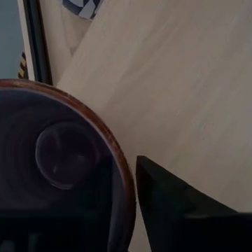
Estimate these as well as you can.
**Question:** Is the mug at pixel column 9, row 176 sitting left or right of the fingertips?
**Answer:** left

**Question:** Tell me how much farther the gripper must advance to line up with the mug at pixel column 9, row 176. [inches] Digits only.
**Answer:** 1.2

